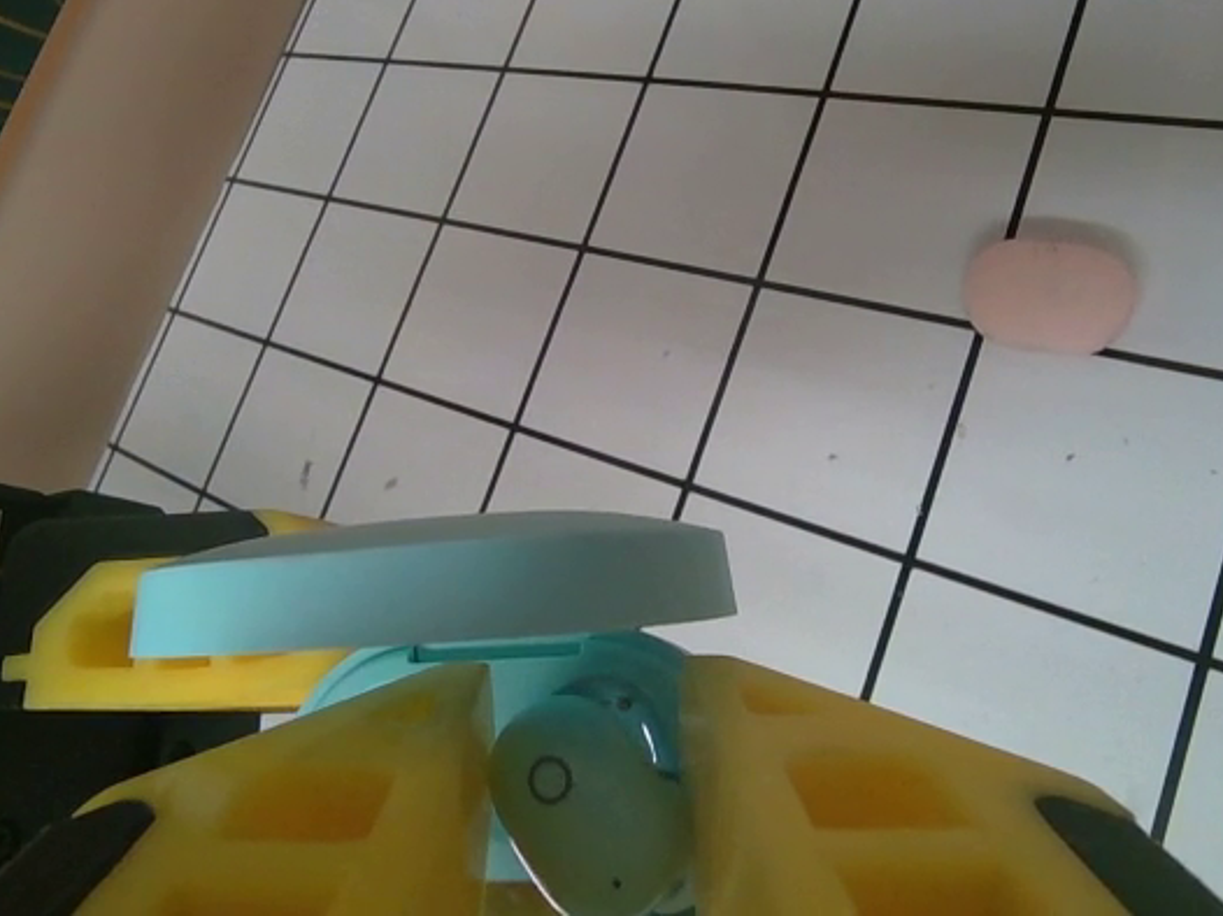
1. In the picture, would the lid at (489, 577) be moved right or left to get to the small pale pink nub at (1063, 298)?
Right
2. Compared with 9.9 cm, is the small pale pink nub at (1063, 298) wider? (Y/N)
N
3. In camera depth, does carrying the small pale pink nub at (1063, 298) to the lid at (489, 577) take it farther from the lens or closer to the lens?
Closer
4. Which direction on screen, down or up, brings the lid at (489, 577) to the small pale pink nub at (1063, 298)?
Up
